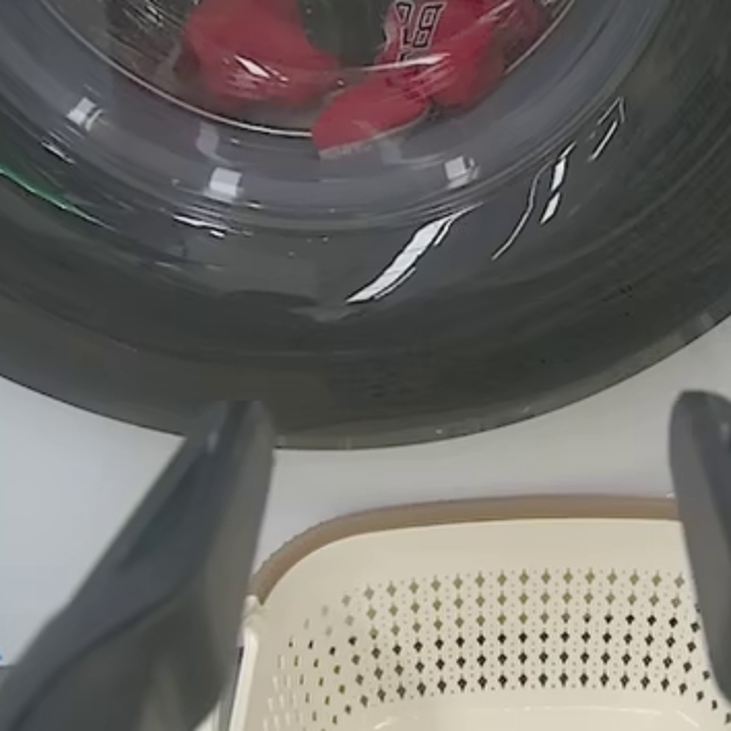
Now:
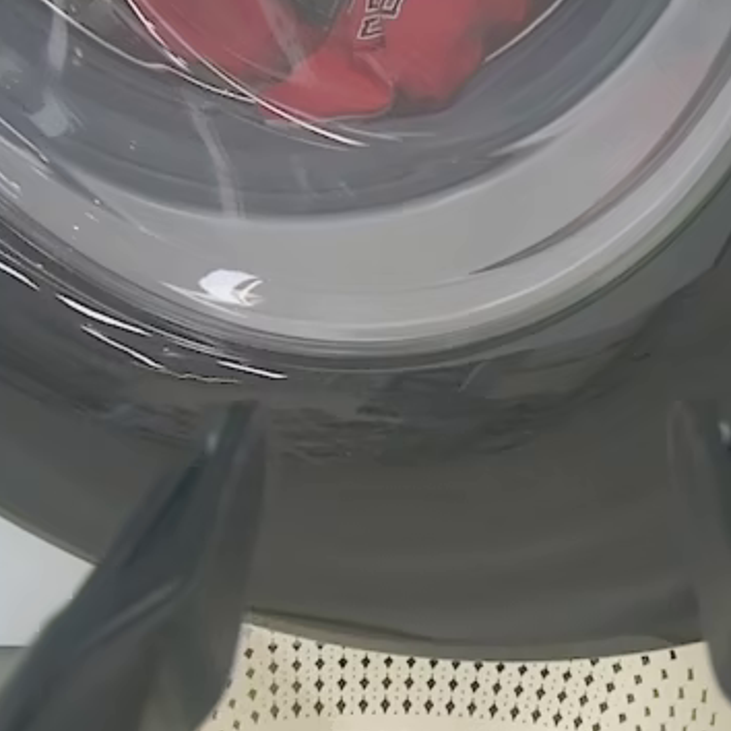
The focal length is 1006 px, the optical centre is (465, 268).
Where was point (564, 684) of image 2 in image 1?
[648, 648]
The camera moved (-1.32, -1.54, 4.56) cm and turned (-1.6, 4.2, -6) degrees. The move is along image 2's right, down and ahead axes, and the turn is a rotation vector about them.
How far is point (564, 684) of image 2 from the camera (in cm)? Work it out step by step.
In image 1: (648, 648)
Lens distortion: small
Without the rotation = (648, 648) rotated by (1.6, -4.2, 6) degrees = (533, 626)
Parallax in y = 626 - 684 = -58 px
Pixels from centre = 626 - 268 = 358 px
Depth = (focal length · move down - pixels from centre · move ahead) / parallax = (1006 · (-1.54) - 358 · 4.56) / (-58) = (-1549.24 - 1632.48) / (-58) = -3181.72 / (-58) = 54.9 cm
